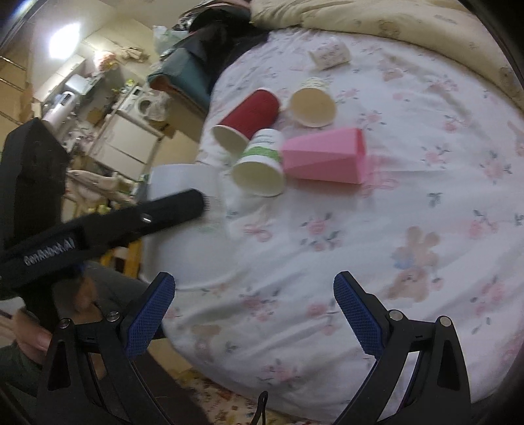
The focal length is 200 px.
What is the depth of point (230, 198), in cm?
33.5
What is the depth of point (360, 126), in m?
0.24
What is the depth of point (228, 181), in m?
0.35
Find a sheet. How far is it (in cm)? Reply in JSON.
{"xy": [266, 314], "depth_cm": 21.8}
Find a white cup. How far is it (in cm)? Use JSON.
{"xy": [259, 173], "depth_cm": 25.2}
